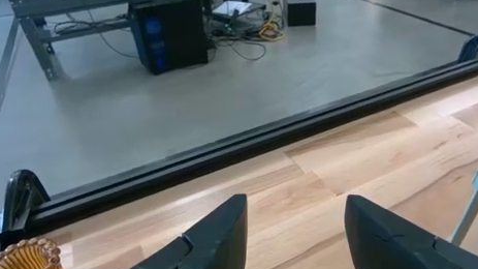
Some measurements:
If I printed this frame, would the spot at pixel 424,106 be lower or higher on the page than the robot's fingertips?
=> The spot at pixel 424,106 is higher in the frame.
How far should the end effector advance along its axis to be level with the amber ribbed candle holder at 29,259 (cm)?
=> 6.2 cm ahead.
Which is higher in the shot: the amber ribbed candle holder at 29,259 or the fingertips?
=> In the shot, the fingertips appear higher than the amber ribbed candle holder at 29,259.
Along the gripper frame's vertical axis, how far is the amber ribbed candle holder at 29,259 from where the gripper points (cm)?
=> Go 7.0 cm down.
